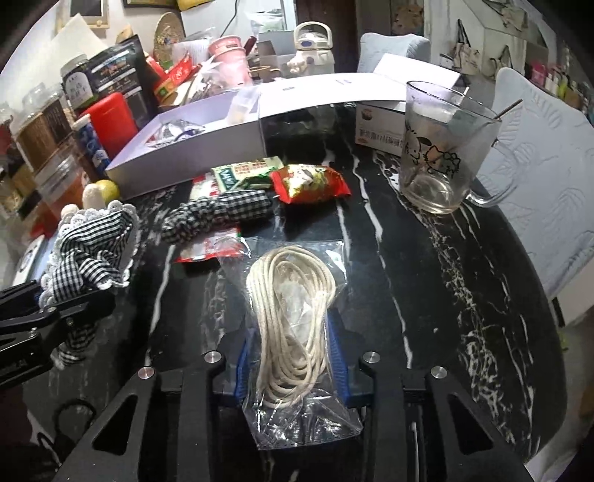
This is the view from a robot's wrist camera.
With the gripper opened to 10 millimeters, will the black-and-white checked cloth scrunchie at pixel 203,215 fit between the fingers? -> No
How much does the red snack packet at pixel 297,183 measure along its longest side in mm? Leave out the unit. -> 63
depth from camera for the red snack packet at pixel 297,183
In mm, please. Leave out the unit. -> 177
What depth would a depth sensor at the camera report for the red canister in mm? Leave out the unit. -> 262
